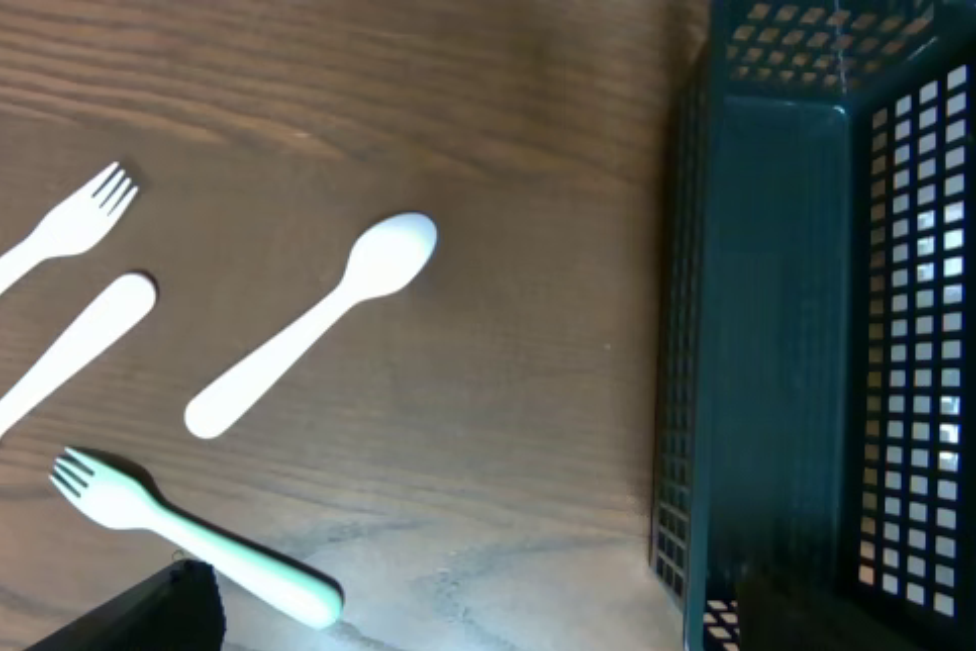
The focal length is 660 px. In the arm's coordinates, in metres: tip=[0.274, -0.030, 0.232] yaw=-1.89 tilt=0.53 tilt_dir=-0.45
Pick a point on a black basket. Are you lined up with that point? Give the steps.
Black basket: at (831, 391)
Spot straight below the gripper: (428, 460)
Error right in the picture ≈ 0.214 m
Error up in the picture ≈ 0.038 m
Picture right, in the arm's axes = (cos(yaw), sin(yaw)) = (cos(-1.89), sin(-1.89)) = (-0.314, -0.949)
Picture up, in the arm's axes = (-sin(yaw), cos(yaw)) = (0.949, -0.314)
Move = error right × picture right + error up × picture up = 0.214 × (-0.314, -0.949) + 0.038 × (0.949, -0.314) = (-0.031, -0.215) m
Goal = tip + move = (0.274, -0.030) + (-0.031, -0.215) = (0.243, -0.245) m
Length of the move = √((-0.031)² + (-0.215)²) = 0.217 m
Lined up (within 0.02 m)? 0.217 ≥ 0.02, so no
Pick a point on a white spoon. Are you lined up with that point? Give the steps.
White spoon: at (391, 253)
Spot straight below the gripper: (428, 460)
Error right in the picture ≈ -0.021 m
Error up in the picture ≈ 0.105 m
Picture right, in the arm's axes = (cos(yaw), sin(yaw)) = (cos(-1.89), sin(-1.89)) = (-0.314, -0.949)
Picture up, in the arm's axes = (-sin(yaw), cos(yaw)) = (0.949, -0.314)
Move = error right × picture right + error up × picture up = -0.021 × (-0.314, -0.949) + 0.105 × (0.949, -0.314) = (0.106, -0.013) m
Goal = tip + move = (0.274, -0.030) + (0.106, -0.013) = (0.380, -0.043) m
Length of the move = √(0.106² + (-0.013)²) = 0.107 m
Lined up (within 0.02 m)? 0.107 ≥ 0.02, so no
